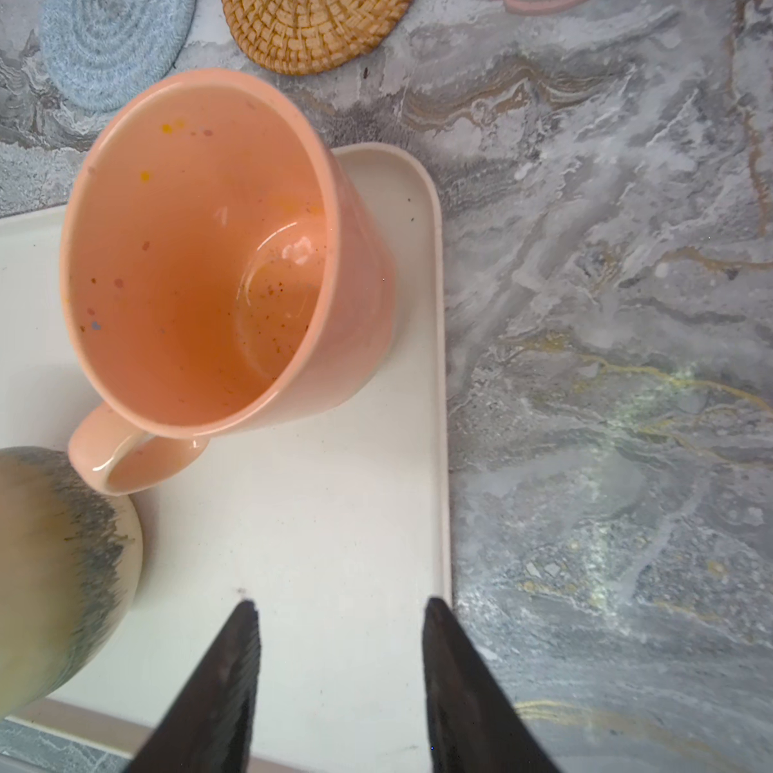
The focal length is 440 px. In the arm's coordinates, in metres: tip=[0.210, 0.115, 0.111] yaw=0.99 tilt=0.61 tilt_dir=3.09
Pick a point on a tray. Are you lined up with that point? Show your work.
Tray: at (302, 522)
Going straight down, the gripper lands at: (409, 514)
Error right in the image ~ -0.049 m
Error up in the image ~ -0.007 m
Image right, in the arm's axes = (cos(yaw), sin(yaw)) = (cos(0.99), sin(0.99)) = (0.549, 0.836)
Image up, in the arm's axes = (-sin(yaw), cos(yaw)) = (-0.836, 0.549)
Move = error right * image right + error up * image up = -0.049 * (0.549, 0.836) + (-0.007) * (-0.836, 0.549) = (-0.021, -0.045) m
Goal = tip + move = (0.210, 0.115) + (-0.021, -0.045) = (0.189, 0.070) m
Length of the move = sqrt((-0.021)**2 + (-0.045)**2) = 0.050 m
Lined up (within 0.02 m)? 0.050 >= 0.02, so no
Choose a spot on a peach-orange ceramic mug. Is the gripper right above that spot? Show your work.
Peach-orange ceramic mug: at (229, 264)
Going straight down, the gripper lands at: (409, 514)
Error right in the image ~ -0.074 m
Error up in the image ~ 0.102 m
Image right, in the arm's axes = (cos(yaw), sin(yaw)) = (cos(0.99), sin(0.99)) = (0.549, 0.836)
Image up, in the arm's axes = (-sin(yaw), cos(yaw)) = (-0.836, 0.549)
Move = error right * image right + error up * image up = -0.074 * (0.549, 0.836) + 0.102 * (-0.836, 0.549) = (-0.126, -0.006) m
Goal = tip + move = (0.210, 0.115) + (-0.126, -0.006) = (0.084, 0.109) m
Length of the move = sqrt((-0.126)**2 + (-0.006)**2) = 0.126 m
Lined up (within 0.02 m)? 0.126 >= 0.02, so no
